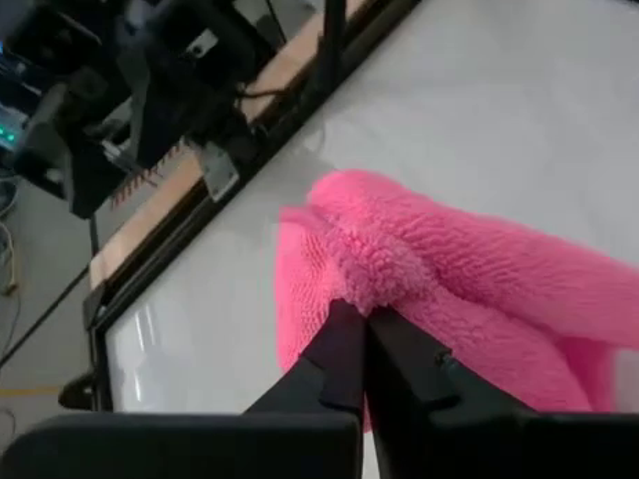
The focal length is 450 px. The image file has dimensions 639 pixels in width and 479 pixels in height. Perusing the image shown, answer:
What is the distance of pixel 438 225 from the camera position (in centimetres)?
11.6

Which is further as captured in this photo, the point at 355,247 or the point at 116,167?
the point at 116,167

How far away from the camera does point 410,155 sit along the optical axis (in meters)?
0.439

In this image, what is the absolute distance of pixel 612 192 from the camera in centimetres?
31.6

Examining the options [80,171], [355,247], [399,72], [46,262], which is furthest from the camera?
[46,262]

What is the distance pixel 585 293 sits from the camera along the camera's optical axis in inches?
4.94

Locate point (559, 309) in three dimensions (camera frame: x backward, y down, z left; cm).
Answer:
(-12.2, 1.9, -6.6)

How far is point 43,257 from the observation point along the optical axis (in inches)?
116.27

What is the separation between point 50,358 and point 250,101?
236.4 cm

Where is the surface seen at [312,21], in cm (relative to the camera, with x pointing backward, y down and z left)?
(-58.8, -28.6, 0.9)

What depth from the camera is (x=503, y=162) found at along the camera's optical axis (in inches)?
14.83

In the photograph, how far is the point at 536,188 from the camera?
35.1cm

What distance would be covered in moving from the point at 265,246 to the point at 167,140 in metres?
0.248

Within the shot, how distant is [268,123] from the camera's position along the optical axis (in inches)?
22.32

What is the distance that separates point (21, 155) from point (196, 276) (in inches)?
10.92

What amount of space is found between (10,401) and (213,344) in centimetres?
260.7

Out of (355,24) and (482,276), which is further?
(355,24)

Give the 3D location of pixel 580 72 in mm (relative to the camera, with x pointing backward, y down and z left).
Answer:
(-363, -138, -215)

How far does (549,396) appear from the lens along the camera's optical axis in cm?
11.5

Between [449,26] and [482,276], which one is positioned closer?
[482,276]

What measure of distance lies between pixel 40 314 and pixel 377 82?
2813 mm

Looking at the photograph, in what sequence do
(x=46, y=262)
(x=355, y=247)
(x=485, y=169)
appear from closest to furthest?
(x=355, y=247) < (x=485, y=169) < (x=46, y=262)

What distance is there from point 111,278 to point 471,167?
53.6 centimetres
